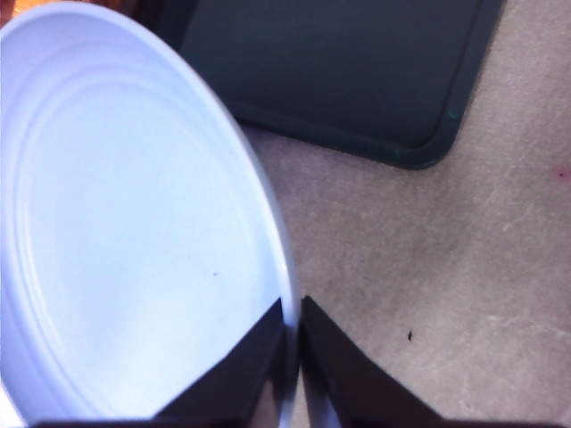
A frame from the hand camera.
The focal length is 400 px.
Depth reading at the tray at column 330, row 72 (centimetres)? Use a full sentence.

From the lens, the tray at column 330, row 72 is about 28.7 centimeters away.

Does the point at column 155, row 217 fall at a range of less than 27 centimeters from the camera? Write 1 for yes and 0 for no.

1

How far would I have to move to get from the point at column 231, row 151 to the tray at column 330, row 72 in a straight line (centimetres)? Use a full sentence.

The Euclidean distance from the point at column 231, row 151 to the tray at column 330, row 72 measures 20.7 centimeters.

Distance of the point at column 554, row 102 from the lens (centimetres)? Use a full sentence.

The distance from the camera to the point at column 554, row 102 is 24.9 centimeters.

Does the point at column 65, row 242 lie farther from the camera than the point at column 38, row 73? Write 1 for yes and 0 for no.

1

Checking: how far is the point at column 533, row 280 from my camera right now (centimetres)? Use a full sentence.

The camera sees the point at column 533, row 280 at a depth of 23.6 centimeters.

